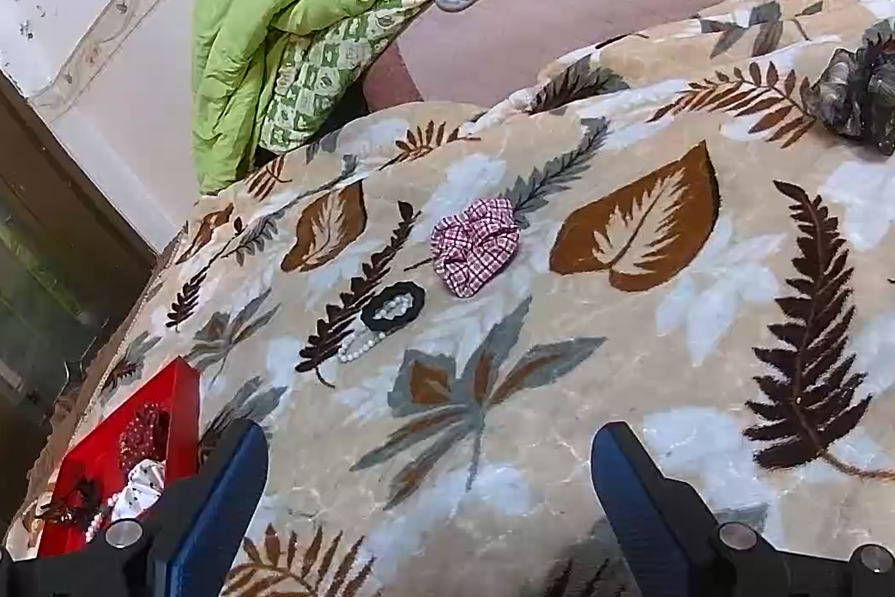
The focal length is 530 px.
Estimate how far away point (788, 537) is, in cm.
15.4
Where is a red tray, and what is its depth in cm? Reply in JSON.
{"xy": [182, 397], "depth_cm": 49.3}
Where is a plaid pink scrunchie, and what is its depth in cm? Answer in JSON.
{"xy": [475, 244], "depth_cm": 41.2}
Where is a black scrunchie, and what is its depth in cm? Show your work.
Location: (392, 306)
Endpoints: (366, 326), (422, 288)
Apparent span = √((422 - 366)² + (326 - 288)²) = 68 px
Physical span ≈ 5.8 cm
Distance = focal length · physical span / apparent span = 530 · 5.8 / 68 = 45.2 cm
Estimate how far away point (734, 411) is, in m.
0.21
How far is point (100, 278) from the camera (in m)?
1.17
